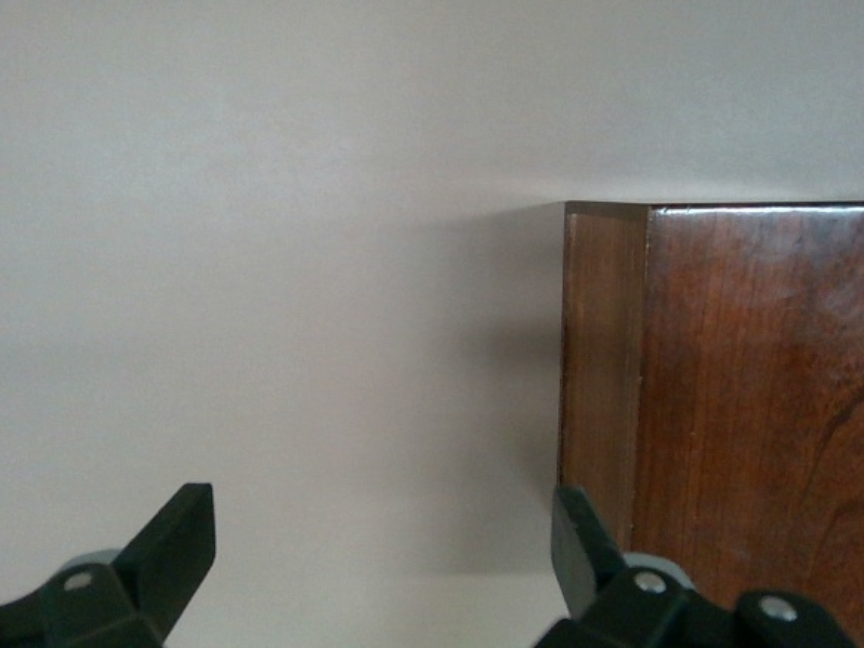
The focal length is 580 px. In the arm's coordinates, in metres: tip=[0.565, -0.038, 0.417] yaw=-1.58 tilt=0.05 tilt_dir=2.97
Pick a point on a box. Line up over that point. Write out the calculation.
Box: pixel (740, 383)
Going straight down, the gripper lands at: (412, 302)
Offset right in the image: about 0.218 m
Offset up in the image: about -0.026 m
Image right, in the arm's axes = (cos(yaw), sin(yaw)) = (cos(-1.58), sin(-1.58)) = (-0.009, -1.000)
Image up, in the arm's axes = (-sin(yaw), cos(yaw)) = (1.000, -0.009)
Move = offset right * image right + offset up * image up = 0.218 * (-0.009, -1.000) + (-0.026) * (1.000, -0.009) = (-0.028, -0.218) m
Target = tip + move = (0.565, -0.038) + (-0.028, -0.218) = (0.537, -0.256) m
Distance to move = sqrt((-0.028)^2 + (-0.218)^2) = 0.220 m
Lined up before the move (within 0.02 m)? 0.220 >= 0.02, so no
